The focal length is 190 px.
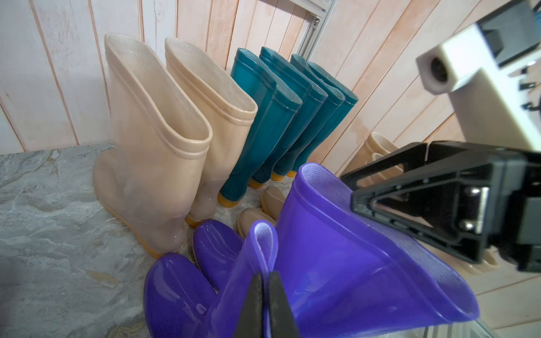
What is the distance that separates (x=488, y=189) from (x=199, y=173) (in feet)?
0.68

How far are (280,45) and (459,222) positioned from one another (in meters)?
0.62

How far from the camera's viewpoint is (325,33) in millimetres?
601

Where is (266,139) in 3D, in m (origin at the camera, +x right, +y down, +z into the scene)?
(0.001, -0.050, 0.309)

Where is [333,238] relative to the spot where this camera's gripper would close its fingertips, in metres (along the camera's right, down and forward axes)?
(0.051, -0.003, 0.049)

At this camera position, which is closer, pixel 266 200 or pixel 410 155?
pixel 410 155

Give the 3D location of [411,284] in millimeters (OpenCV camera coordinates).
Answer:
(100, 72, 129)

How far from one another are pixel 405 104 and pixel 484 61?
0.48m

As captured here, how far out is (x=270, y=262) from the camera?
96 millimetres

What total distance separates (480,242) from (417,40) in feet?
1.80

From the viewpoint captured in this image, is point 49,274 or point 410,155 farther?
point 49,274

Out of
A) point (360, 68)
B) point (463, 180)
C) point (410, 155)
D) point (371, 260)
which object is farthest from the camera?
point (360, 68)

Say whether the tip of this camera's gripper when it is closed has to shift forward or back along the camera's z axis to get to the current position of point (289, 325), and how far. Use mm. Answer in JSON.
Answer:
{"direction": "back", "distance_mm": 34}

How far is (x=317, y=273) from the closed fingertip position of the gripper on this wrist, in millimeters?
82

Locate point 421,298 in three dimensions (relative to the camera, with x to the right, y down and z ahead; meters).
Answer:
(0.104, 0.078, 0.125)

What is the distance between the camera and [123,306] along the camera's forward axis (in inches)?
10.41

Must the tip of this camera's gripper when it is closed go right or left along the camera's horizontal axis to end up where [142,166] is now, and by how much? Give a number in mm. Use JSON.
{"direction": "left", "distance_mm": 136}

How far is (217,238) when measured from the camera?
1.057 ft

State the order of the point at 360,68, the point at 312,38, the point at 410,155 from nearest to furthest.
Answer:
the point at 410,155
the point at 360,68
the point at 312,38

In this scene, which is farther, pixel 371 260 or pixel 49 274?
pixel 49 274

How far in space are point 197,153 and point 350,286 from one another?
0.538 ft

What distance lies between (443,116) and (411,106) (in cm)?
7.1

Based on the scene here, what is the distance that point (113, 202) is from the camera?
32.0 cm

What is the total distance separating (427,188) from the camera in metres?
0.13

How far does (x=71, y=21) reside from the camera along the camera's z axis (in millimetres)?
307

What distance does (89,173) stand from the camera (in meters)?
0.37

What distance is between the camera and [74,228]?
303mm
